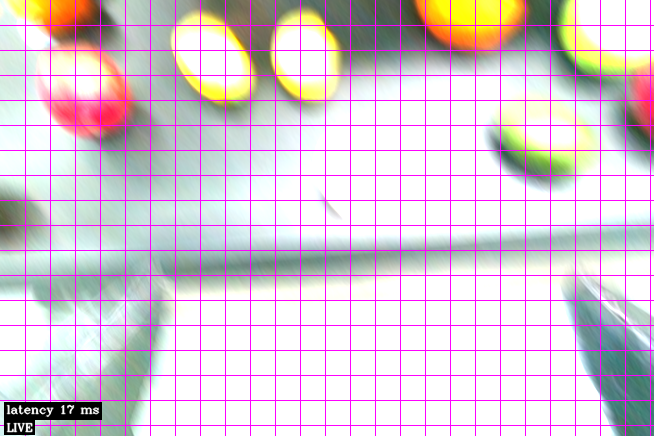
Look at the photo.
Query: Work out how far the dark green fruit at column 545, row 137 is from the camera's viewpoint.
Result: From the lens, the dark green fruit at column 545, row 137 is about 39.5 cm away.
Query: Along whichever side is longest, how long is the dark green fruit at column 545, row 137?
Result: Taking its longest dimension, the dark green fruit at column 545, row 137 measures about 8.0 cm.
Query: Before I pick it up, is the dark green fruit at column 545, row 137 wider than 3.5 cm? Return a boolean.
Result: true
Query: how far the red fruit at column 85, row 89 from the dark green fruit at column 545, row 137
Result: From the red fruit at column 85, row 89 to the dark green fruit at column 545, row 137 it is 41.0 cm.
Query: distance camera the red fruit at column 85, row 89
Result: In this image, the depth of the red fruit at column 85, row 89 is roughly 45.6 cm.
